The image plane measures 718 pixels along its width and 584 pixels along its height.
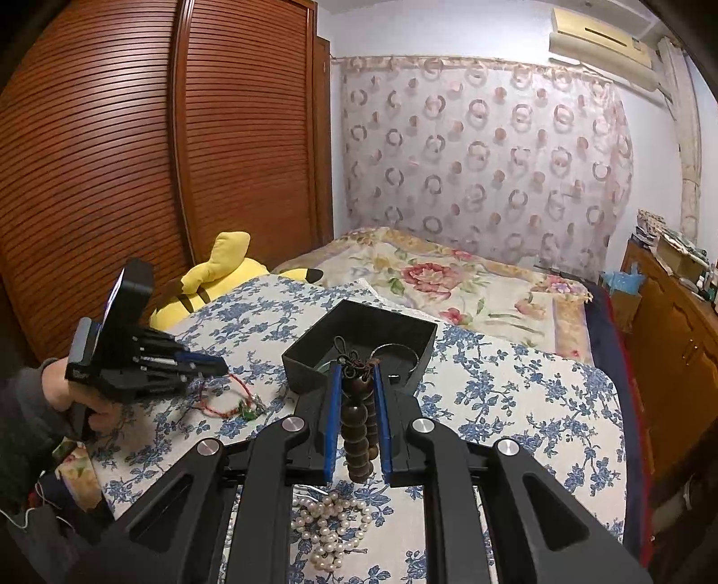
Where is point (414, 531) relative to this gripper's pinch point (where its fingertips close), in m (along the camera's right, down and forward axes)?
(0.045, 0.149, 0.035)

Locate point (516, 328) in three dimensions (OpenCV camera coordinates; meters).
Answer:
(0.546, 0.087, 0.840)

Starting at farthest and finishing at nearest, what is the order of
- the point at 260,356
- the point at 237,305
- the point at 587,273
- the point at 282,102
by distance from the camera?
the point at 587,273 > the point at 282,102 > the point at 237,305 > the point at 260,356

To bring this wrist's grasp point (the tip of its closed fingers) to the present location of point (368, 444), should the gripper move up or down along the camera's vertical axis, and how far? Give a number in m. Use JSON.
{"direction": "down", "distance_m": 0.039}

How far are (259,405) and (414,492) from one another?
0.616 ft

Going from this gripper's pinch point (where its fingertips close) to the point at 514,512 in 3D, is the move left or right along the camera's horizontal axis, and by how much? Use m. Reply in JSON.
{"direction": "right", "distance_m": 0.035}

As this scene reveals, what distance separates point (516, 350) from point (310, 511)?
33.3 cm

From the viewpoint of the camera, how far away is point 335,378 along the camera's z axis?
0.351ft

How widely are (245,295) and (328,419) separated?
1.525 feet

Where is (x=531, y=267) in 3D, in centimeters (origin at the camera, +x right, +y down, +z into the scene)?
(133.8, -27.1, 181.3)

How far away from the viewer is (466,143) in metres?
1.644

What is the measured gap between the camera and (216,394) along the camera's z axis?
0.291 meters

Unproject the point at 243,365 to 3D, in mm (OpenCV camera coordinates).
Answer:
(-151, 83, 337)

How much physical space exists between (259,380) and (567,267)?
2.180 meters

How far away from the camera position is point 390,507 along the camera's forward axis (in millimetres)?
186

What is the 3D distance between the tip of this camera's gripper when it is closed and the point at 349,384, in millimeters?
12

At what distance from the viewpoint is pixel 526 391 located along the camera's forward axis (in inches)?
11.18

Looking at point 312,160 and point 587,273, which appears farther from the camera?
point 587,273

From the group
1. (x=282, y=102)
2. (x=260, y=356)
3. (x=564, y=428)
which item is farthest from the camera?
(x=282, y=102)

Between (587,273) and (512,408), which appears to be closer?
(512,408)

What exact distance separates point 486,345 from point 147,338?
16.96 inches

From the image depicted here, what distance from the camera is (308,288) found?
51.0 centimetres

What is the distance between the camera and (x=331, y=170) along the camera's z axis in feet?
6.978

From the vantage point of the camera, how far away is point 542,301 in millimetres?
979

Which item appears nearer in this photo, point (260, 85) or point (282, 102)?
point (260, 85)

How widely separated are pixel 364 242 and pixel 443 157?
104.9 centimetres

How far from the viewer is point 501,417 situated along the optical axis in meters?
0.258
